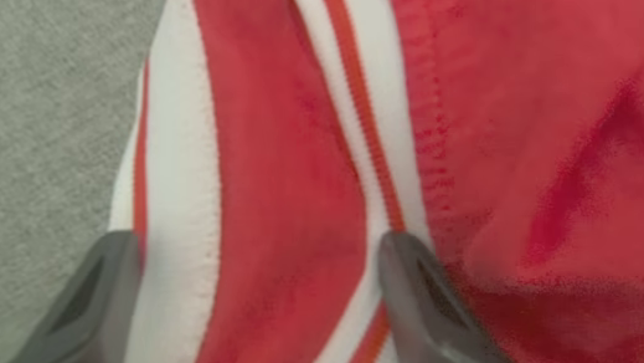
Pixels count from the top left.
1. Give me the range from the camera to point column 348, row 61. In cm, please. Number only.
11.0
2. Out of point column 515, row 291 and point column 346, row 25, which one is the farther away?
point column 346, row 25
3. depth of point column 70, row 159
In cm, please. Number only.
10.8
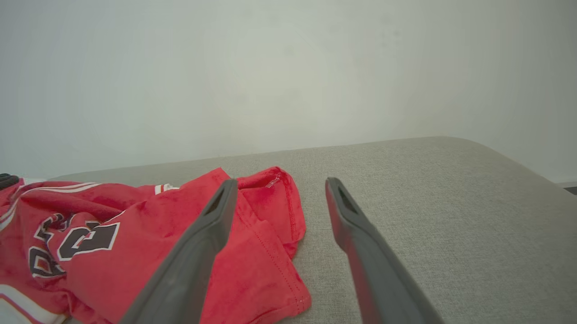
4. Give me the range from the camera to point column 291, row 249. In cm, please. Number only.
21.9
5. Out of point column 431, row 163 and point column 282, row 276, which one is the farther away?
point column 431, row 163
6. depth of point column 383, row 168
In cm, please. Number only.
34.8
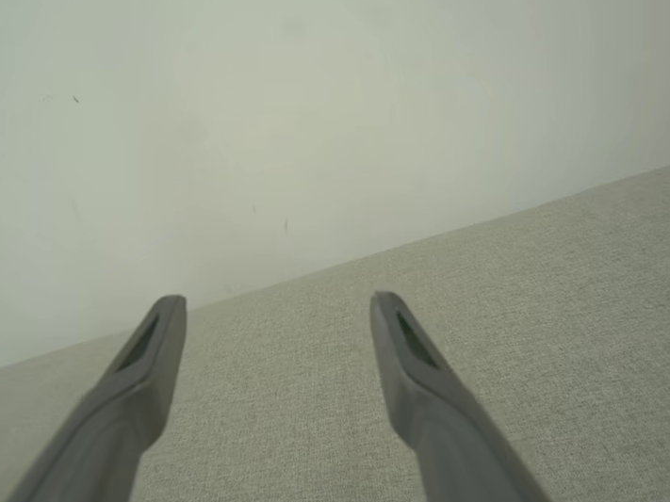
7. Give me the range from the camera to point column 498, row 266. In cm, please. Number only.
36.2
8. Out of point column 297, row 288 and point column 353, row 214, which one is the farther away?
point column 353, row 214
9. depth of point column 292, row 410
In cm, please. Number only.
28.1
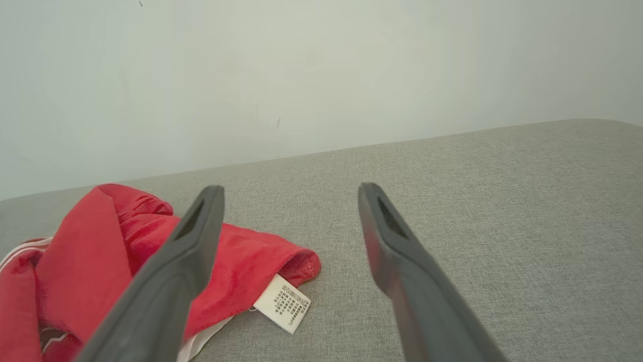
10. Give me the range from the camera to point column 177, row 169. In cm, please. Number only.
68.8
11. Out of point column 5, row 172 and point column 562, row 164, which one is the farther away?
point column 5, row 172
12. depth of point column 247, row 192
In cm, please. Number only.
38.8
